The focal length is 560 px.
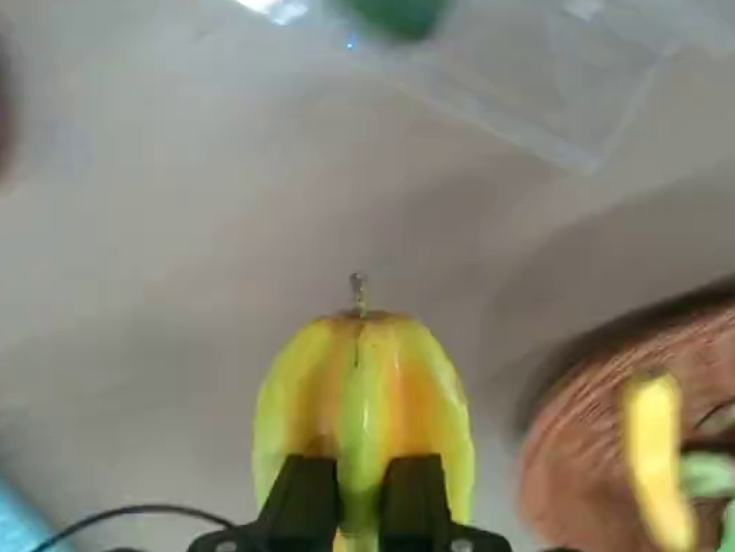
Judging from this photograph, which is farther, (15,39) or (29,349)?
(29,349)

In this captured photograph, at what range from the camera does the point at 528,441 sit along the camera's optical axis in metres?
0.393

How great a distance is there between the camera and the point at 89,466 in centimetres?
48.5

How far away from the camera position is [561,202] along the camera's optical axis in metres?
0.383

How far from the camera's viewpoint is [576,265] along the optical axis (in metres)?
0.403

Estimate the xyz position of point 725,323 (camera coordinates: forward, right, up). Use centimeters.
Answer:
(35.5, 24.1, -3.2)

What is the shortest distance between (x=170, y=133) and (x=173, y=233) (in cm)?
6.9

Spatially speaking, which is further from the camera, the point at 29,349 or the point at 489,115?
the point at 29,349

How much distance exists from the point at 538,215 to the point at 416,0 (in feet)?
0.596

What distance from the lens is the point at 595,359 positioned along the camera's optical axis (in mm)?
415

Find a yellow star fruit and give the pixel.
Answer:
[362,416]

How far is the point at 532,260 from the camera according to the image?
0.402 m

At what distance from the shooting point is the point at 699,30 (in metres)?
0.337

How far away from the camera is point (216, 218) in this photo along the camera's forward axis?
0.389 metres

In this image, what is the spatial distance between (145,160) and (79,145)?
0.041m

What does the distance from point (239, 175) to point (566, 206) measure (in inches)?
8.89

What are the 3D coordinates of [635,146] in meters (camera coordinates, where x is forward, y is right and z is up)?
(0.367, 0.181, 0.087)

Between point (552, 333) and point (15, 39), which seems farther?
point (552, 333)
